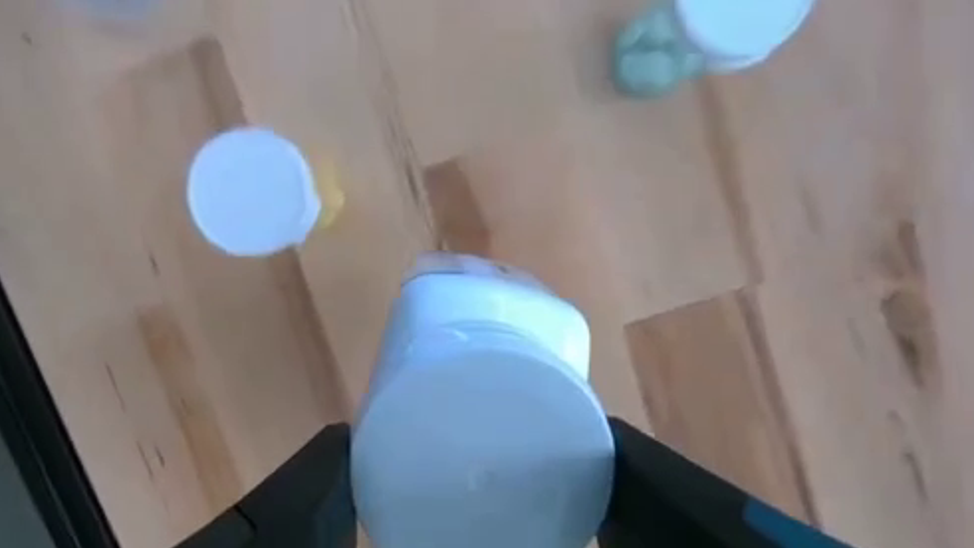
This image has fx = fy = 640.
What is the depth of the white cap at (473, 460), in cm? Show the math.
Real size ≈ 3.7 cm
Opposite edges: (351, 454), (610, 468)
Size in pixels = √((610 - 351)² + (468 - 454)²) = 259 px
Depth = focal length × real size / size in pixels = 640 × 3.7 / 259 = 9.1 cm
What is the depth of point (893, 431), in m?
0.20
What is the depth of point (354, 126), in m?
0.19
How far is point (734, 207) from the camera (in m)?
0.19
